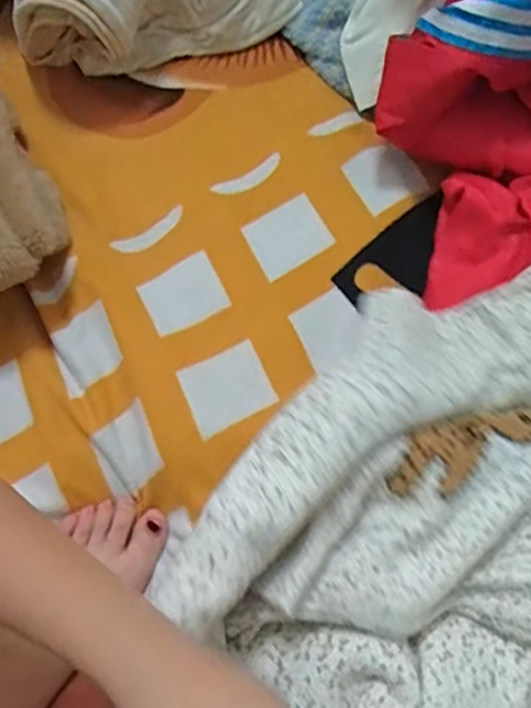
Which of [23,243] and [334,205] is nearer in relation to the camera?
[23,243]

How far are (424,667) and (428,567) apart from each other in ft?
0.181

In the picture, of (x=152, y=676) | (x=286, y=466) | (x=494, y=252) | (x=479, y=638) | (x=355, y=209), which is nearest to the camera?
(x=152, y=676)

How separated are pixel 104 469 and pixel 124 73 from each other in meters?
0.390

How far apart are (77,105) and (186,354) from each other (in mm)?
276

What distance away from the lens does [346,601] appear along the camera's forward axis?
406 millimetres

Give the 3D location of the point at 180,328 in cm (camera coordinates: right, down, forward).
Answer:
(-7.0, -2.2, 54.3)

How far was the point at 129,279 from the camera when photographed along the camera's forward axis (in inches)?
21.62

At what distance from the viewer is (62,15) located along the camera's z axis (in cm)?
54.9

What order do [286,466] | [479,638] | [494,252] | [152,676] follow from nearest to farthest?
[152,676]
[286,466]
[479,638]
[494,252]

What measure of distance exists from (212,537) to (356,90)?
42.3cm

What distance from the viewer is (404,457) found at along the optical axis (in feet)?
1.371

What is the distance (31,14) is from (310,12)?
0.854ft

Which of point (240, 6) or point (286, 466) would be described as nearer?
point (286, 466)

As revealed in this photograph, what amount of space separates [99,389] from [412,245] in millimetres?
287

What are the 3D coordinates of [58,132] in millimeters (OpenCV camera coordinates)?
(-193, -206, 592)

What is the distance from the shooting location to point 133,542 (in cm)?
50.8

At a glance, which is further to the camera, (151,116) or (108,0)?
(151,116)

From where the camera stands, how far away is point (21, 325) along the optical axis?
551 mm

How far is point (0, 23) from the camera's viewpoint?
0.649 m

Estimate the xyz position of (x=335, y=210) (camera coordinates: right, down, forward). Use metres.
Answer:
(0.062, -0.126, 0.573)

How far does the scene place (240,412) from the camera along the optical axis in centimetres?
51.2

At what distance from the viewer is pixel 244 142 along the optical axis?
598 millimetres
